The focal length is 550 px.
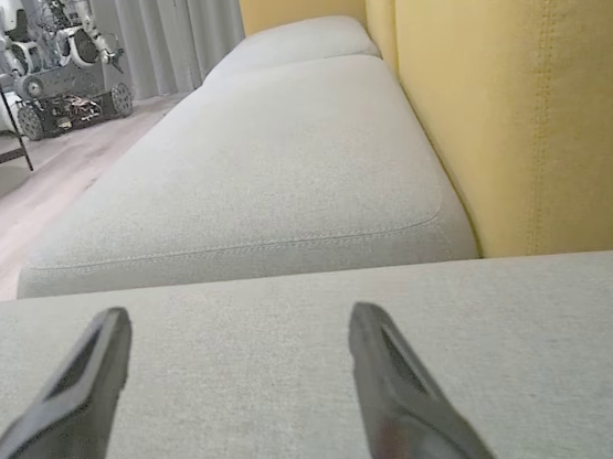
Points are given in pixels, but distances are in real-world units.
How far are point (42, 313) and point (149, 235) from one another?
0.207 metres

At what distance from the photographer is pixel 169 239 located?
2.030 feet

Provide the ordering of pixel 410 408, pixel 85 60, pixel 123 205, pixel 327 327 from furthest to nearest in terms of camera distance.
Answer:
pixel 85 60 > pixel 123 205 > pixel 327 327 > pixel 410 408

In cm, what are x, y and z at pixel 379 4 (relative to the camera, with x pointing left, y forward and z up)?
(-21.1, 175.1, 67.4)

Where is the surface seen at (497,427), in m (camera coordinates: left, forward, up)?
(-0.089, 0.260, -0.093)

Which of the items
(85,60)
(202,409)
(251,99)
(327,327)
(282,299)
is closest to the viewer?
(202,409)

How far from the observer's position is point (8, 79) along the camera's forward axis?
3496 millimetres

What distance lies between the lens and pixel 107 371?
8.7cm

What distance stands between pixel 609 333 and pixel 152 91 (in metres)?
3.793

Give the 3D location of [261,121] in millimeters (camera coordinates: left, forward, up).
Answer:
(80, 953, 183)

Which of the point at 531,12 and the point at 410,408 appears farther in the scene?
the point at 531,12

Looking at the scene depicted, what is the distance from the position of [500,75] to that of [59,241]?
523mm

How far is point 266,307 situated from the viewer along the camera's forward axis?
393mm

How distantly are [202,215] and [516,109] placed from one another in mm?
343

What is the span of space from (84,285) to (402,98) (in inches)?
28.17

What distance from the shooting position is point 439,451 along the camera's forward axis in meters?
0.076

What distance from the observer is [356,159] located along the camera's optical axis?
2.374 ft

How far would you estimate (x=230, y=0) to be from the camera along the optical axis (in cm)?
353.7

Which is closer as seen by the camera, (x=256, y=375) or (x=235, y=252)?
(x=256, y=375)

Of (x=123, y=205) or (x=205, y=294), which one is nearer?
(x=205, y=294)

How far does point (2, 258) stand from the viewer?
5.029ft

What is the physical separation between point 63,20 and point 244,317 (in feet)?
11.188

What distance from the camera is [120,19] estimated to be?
3.576 meters
